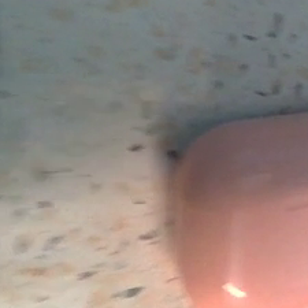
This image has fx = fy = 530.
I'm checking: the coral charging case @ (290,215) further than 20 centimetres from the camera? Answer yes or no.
No.
